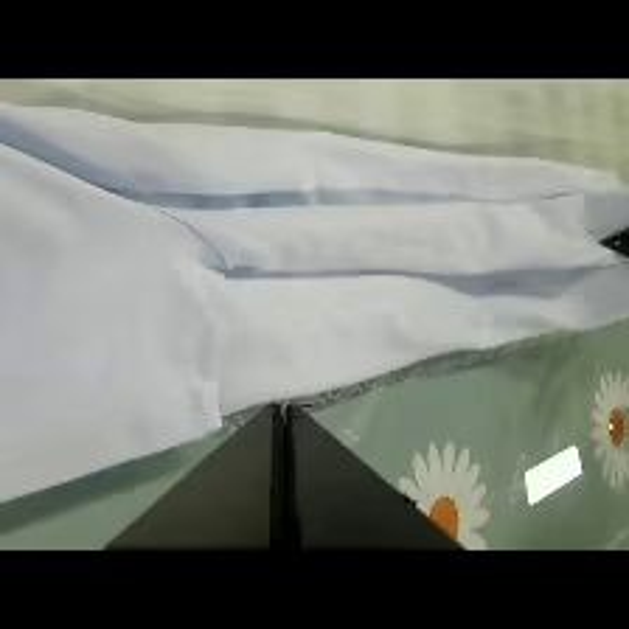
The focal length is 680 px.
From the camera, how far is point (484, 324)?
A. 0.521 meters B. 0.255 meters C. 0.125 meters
A

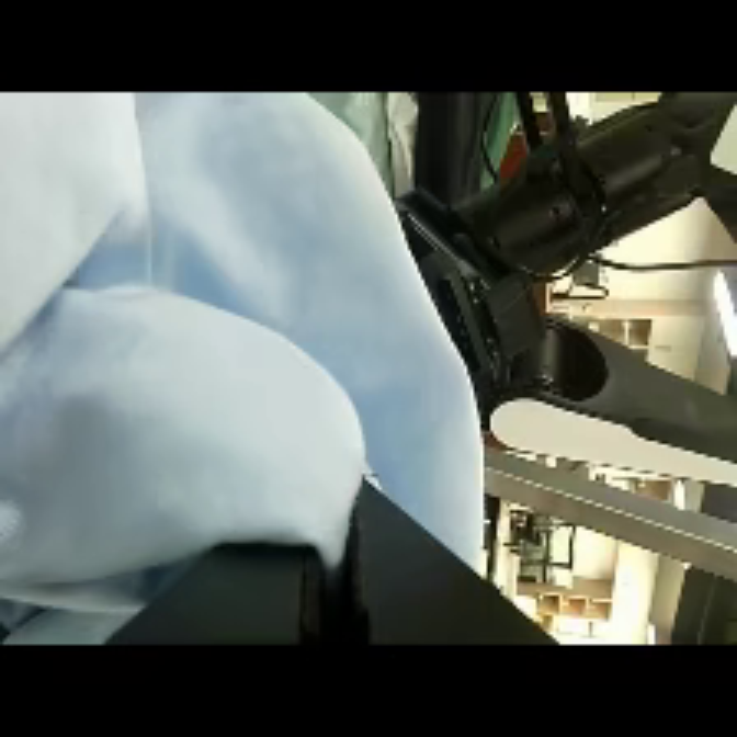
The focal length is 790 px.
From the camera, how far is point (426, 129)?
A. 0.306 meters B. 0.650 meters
B

